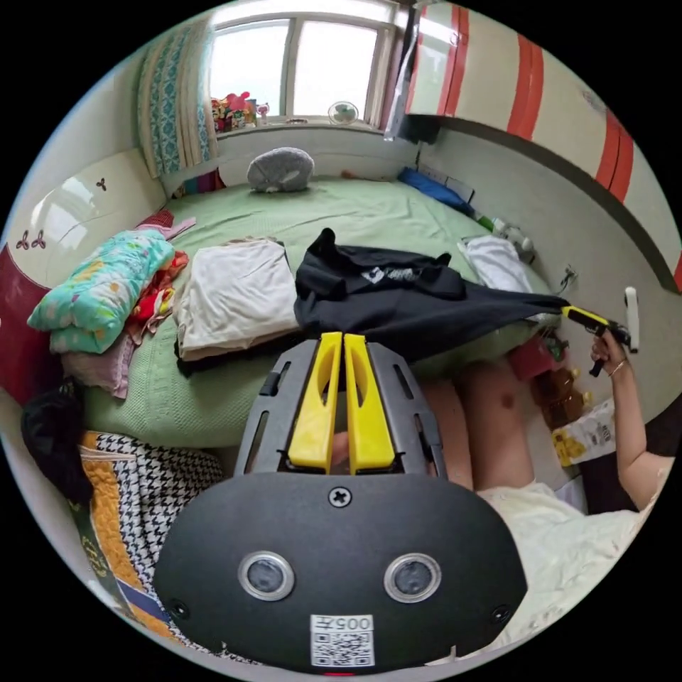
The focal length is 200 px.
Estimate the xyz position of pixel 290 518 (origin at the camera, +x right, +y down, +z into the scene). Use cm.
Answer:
(-1.5, 4.7, 4.1)

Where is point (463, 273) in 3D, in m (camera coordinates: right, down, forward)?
(0.451, -0.272, 0.646)

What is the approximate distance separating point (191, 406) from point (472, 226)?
5.348ft

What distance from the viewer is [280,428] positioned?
0.227 feet

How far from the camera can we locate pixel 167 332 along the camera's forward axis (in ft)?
1.394

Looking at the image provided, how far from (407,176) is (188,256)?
6.118 feet

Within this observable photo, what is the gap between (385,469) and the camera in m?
0.063

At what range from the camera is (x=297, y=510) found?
43mm

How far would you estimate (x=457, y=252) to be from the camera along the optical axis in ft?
2.414

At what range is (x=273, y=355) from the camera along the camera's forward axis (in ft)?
1.427

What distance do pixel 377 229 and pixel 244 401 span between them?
2.660 ft

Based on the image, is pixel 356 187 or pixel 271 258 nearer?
pixel 271 258

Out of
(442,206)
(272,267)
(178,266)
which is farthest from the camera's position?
(442,206)

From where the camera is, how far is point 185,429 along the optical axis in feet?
1.095

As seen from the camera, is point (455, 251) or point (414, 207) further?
point (414, 207)

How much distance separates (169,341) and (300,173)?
1.222 meters

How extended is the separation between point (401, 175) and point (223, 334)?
6.825ft

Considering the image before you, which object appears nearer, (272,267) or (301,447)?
(301,447)

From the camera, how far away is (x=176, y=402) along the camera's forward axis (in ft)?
1.119

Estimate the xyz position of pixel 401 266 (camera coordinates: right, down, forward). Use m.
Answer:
(0.181, -0.247, 0.580)

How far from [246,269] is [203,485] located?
2.165 ft

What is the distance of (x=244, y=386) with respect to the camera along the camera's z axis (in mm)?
392

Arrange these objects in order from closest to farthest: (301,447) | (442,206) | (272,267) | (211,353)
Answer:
1. (301,447)
2. (211,353)
3. (272,267)
4. (442,206)
